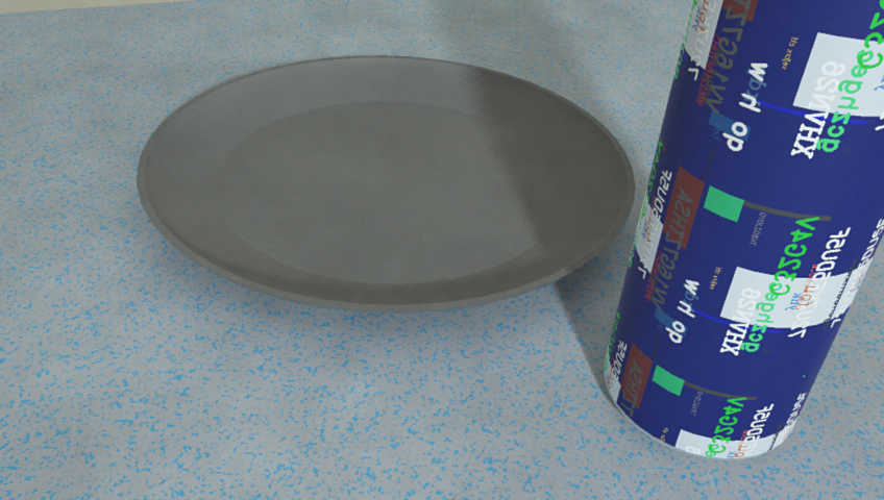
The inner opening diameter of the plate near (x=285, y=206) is 7.0 inches.
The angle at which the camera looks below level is 36 degrees.
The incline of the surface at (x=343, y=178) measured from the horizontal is 0 degrees.
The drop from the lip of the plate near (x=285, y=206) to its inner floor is 0.4 inches.
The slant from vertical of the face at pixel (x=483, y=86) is 64 degrees.
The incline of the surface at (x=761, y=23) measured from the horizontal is 90 degrees.
